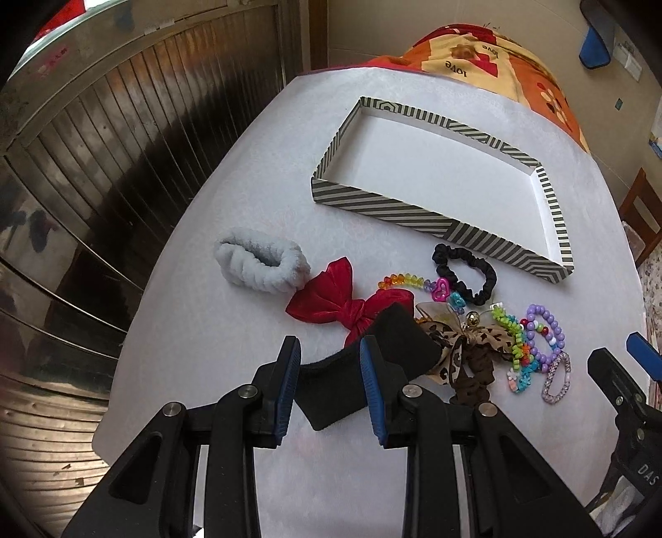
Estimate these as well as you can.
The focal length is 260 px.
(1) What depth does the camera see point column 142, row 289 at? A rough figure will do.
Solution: about 0.33m
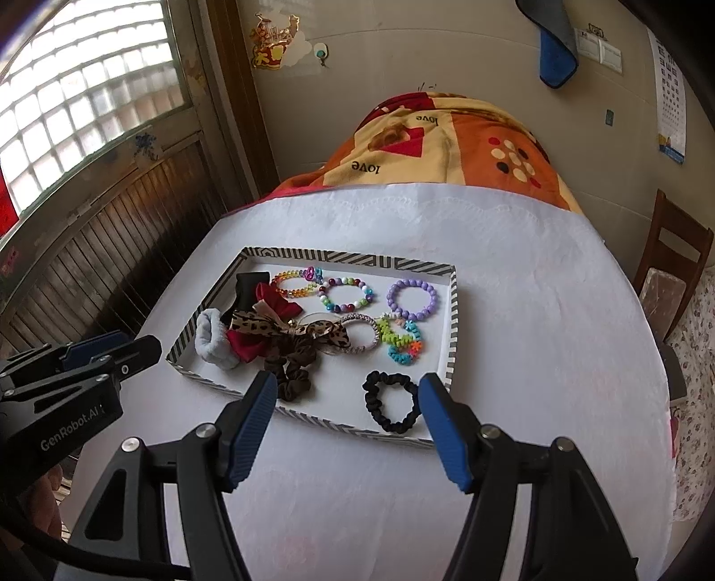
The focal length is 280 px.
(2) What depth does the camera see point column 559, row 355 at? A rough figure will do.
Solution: about 0.26m
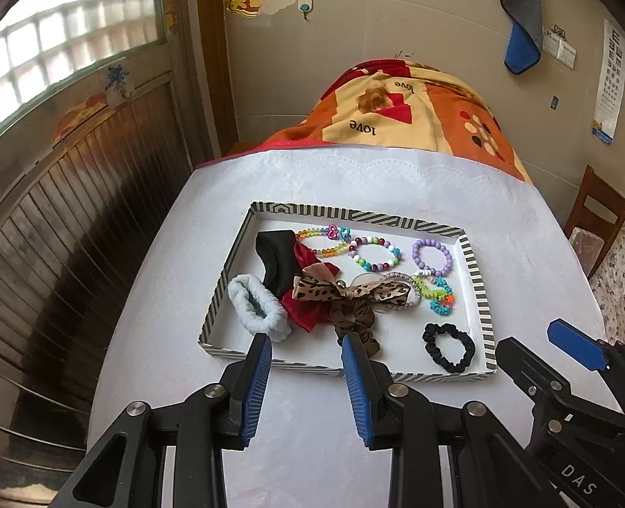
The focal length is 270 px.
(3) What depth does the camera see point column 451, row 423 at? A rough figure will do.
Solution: about 0.06m
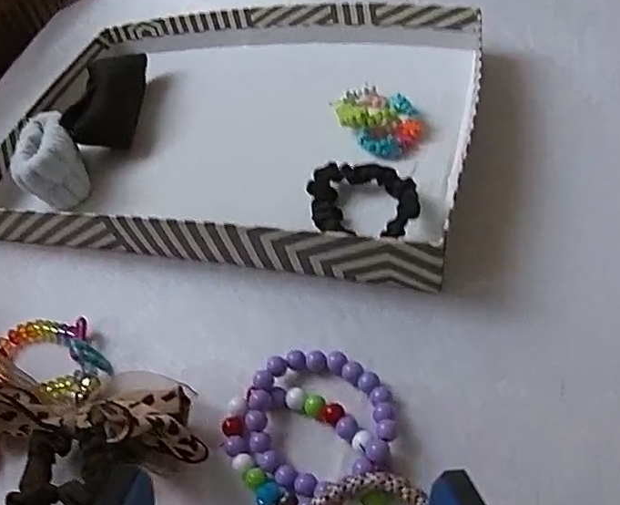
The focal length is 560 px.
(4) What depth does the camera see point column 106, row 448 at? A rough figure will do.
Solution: about 0.22m
